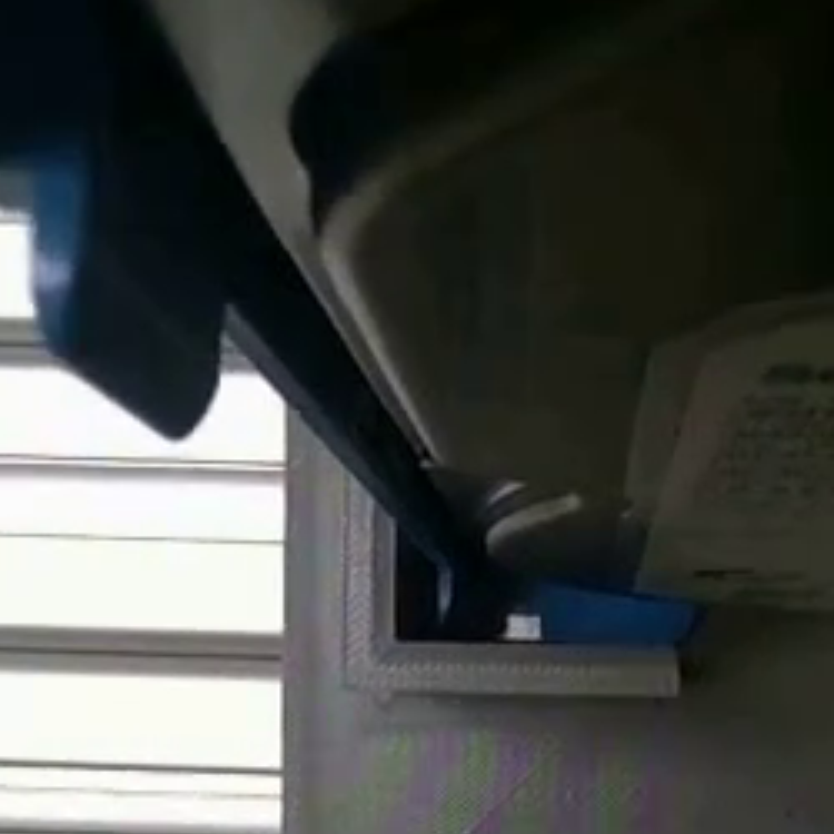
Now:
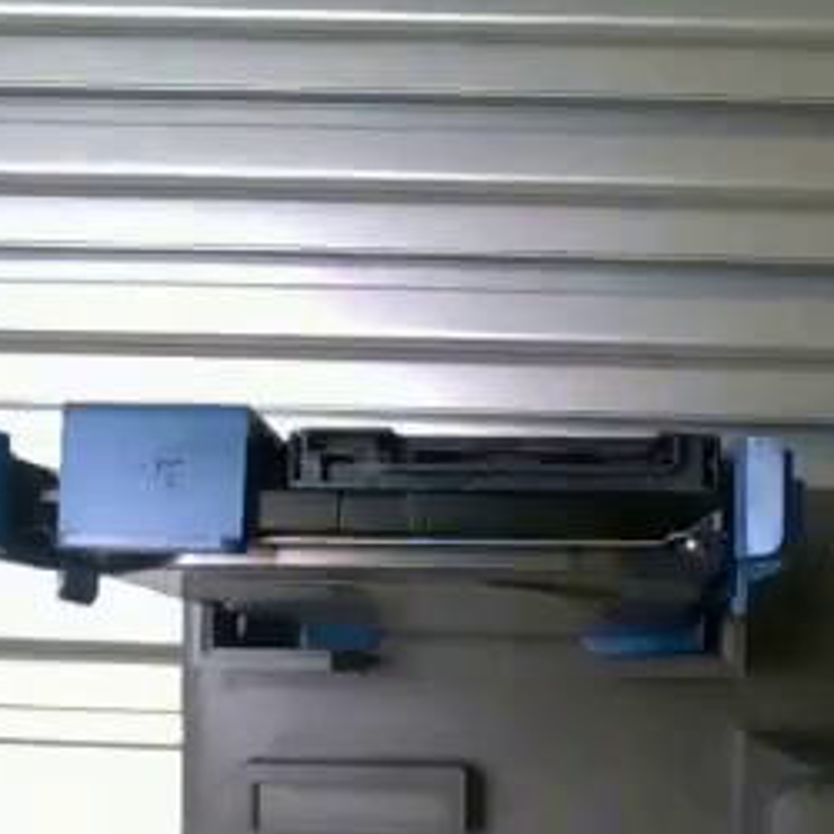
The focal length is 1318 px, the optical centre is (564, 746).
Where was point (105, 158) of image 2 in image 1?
out of view
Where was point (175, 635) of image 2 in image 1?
[266, 618]
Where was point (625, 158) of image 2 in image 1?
out of view
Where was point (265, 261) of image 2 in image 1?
out of view
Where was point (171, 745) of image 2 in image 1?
out of view
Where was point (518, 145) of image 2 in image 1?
out of view
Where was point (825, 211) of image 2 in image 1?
out of view
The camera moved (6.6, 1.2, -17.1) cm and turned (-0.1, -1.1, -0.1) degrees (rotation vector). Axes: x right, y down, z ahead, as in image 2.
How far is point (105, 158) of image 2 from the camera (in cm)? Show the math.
In image 1: out of view, so can't triangulate
Depth by eye ≈ 33.7 cm
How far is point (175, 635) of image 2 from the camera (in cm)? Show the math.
In image 1: (266, 618)
Lens distortion: small
Without the rotation = (266, 618) rotated by (0.1, 1.1, 0.1) degrees = (293, 616)
Parallax in x = 293 − 175 = 118 px
Pixels from centre = 293 − 564 = -271 px
Depth = (focal length × move right − pixels from centre × move ahead) / parallax = (1318 × 6.6 − (-271) × (-17.1)) / 118 = (8698.8 − 4634.1) / 118 = 4064.7 / 118 = 34.4 cm
